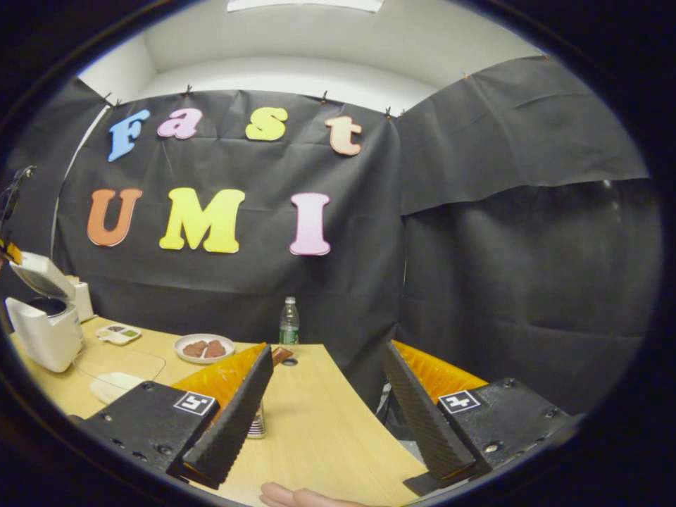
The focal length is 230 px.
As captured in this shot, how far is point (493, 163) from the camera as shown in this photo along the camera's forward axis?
58.7 centimetres

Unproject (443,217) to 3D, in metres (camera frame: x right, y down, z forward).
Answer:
(0.421, -0.162, 0.830)

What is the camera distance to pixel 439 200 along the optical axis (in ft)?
2.717

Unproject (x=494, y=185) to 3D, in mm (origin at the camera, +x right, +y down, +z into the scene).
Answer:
(526, -258, 594)

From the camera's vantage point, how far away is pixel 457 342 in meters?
0.684

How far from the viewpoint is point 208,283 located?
0.772 m

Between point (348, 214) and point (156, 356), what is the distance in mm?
949

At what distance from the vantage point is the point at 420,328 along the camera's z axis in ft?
2.858

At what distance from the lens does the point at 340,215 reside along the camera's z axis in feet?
3.121

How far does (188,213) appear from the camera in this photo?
29.99 inches

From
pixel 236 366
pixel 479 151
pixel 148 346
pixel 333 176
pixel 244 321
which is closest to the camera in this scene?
pixel 236 366

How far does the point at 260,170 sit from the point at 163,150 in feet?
1.671

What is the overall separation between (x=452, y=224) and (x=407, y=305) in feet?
1.482

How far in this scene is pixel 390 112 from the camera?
1132 mm

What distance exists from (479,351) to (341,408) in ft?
1.691

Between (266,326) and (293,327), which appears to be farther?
(266,326)

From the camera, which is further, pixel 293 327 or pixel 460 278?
pixel 460 278

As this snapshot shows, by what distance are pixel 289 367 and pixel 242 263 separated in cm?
48.2

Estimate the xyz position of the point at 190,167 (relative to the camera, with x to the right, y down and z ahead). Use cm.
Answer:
(-62.7, -43.0, 76.1)

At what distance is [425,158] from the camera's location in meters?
0.899

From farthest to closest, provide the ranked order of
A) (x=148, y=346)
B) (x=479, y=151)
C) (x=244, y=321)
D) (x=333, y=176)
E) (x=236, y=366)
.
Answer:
(x=333, y=176) → (x=244, y=321) → (x=479, y=151) → (x=148, y=346) → (x=236, y=366)

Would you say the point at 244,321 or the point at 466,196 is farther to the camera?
the point at 244,321

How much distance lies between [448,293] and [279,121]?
3.719 ft
